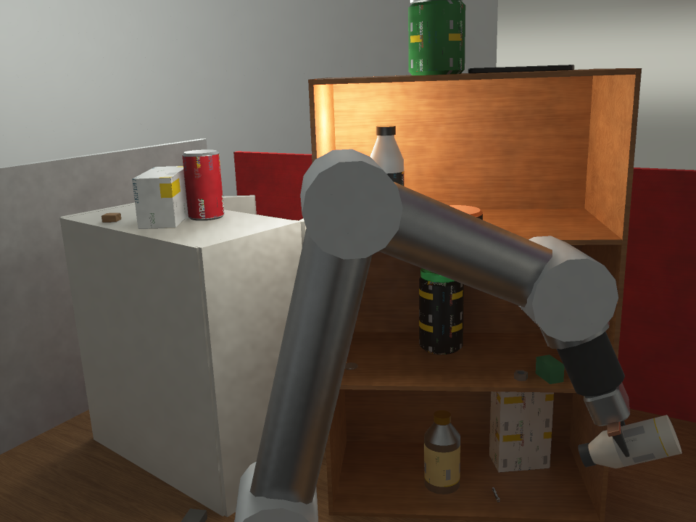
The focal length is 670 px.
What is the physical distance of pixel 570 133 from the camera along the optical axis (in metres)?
1.157

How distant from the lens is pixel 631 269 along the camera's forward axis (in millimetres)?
1394

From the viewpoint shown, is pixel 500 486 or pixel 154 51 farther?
pixel 154 51

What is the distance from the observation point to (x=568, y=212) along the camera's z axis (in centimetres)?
116.5

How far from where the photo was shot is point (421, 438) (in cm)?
134.7

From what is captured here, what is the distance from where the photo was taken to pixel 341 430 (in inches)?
50.45

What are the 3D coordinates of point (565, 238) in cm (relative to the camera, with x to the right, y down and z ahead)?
(32.1, -3.4, 99.0)

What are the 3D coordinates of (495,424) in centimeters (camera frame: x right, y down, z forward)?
(27.4, 30.4, 124.3)

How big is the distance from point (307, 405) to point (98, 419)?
76.8cm

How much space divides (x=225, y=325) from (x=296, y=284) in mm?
346

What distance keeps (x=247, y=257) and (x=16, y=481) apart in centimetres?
65.9

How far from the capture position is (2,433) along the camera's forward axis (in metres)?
1.509

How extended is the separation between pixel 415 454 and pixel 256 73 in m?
3.312

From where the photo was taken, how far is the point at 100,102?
3.515 meters

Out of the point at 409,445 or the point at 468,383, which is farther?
the point at 409,445

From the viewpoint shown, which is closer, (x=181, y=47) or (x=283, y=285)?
(x=283, y=285)

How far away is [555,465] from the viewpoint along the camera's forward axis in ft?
4.130
